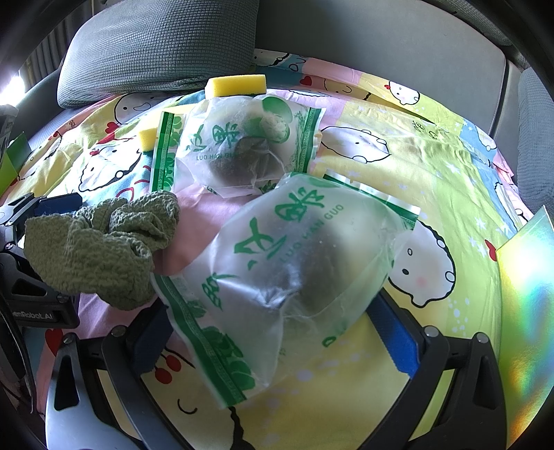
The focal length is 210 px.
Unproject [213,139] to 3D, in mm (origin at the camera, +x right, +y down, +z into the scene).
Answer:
(-35, -47, 106)

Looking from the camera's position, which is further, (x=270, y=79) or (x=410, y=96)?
(x=270, y=79)

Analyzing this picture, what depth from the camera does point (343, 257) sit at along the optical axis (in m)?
0.07

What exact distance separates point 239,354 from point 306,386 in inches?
1.54

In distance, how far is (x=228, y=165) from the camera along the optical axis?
0.366 feet

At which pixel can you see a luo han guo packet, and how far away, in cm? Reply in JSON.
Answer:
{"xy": [294, 263], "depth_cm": 6.9}

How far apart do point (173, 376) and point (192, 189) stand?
12.4 cm

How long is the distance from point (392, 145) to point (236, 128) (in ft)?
0.61

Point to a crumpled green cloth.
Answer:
[104, 249]

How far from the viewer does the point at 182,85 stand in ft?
0.91

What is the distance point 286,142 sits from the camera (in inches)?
4.41

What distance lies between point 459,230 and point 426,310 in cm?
9.0

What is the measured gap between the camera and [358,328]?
0.09 metres

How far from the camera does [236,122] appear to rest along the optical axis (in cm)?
10.2

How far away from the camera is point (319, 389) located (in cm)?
7.4

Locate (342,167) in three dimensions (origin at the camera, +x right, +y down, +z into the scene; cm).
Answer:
(5.5, -4.9, 16.9)

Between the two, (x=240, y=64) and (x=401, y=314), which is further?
(x=240, y=64)

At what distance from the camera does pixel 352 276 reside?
70 millimetres
